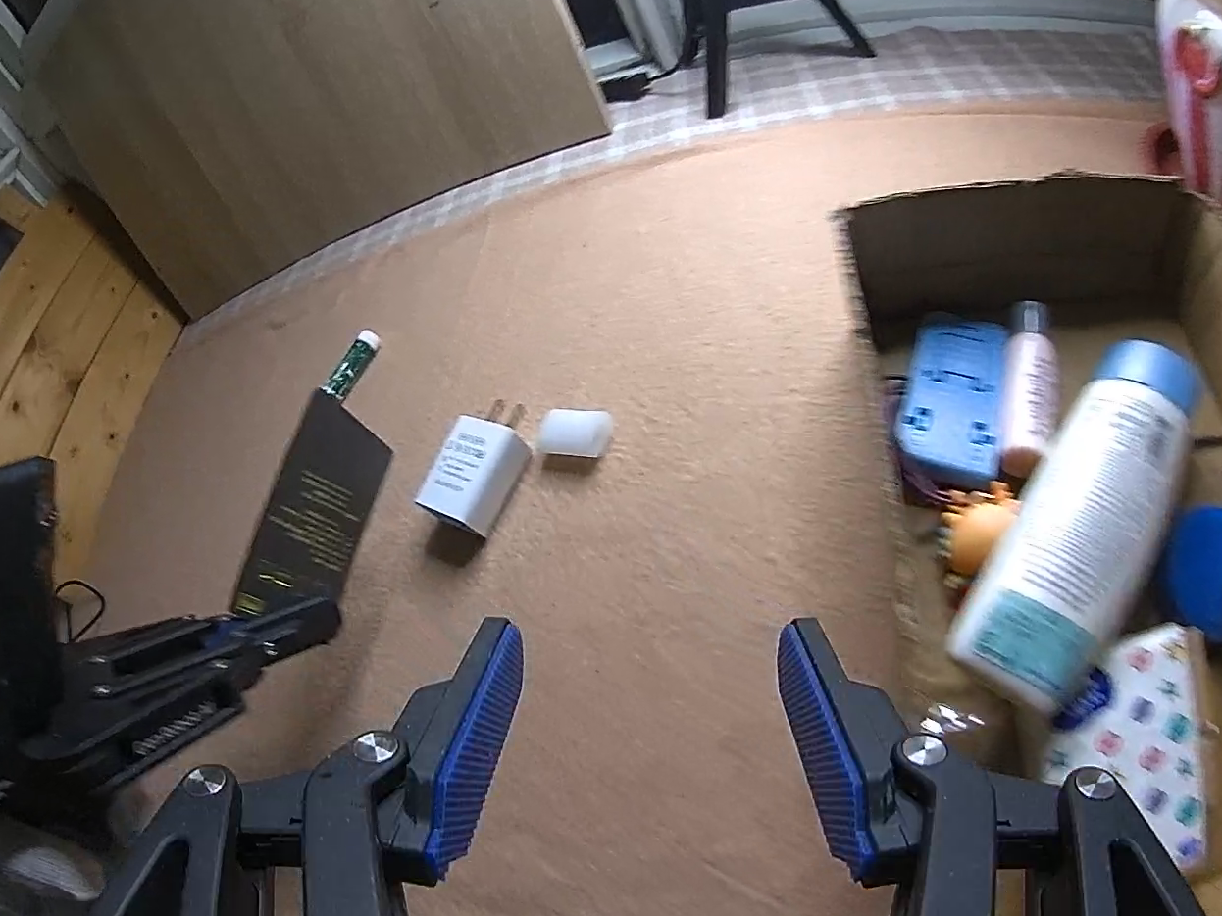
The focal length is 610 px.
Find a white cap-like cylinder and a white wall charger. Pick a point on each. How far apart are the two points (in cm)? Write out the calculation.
White cap-like cylinder: at (582, 434), depth ≈ 26.0 cm
White wall charger: at (483, 456), depth ≈ 25.7 cm
Offset in the image plane ≈ 4.4 cm
Depth offset = 26.0 − 25.7 = 0.3 cm
Distance = √(offset in the image plane² + depth offset²) = √(4.4² + 0.3²) = 4.4 cm
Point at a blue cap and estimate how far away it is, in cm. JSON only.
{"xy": [1147, 364], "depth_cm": 15.8}
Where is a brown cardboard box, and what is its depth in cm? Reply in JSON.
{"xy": [1126, 257], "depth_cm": 18.9}
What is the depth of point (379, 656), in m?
0.256
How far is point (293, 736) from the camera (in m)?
0.252
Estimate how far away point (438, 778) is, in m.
0.071
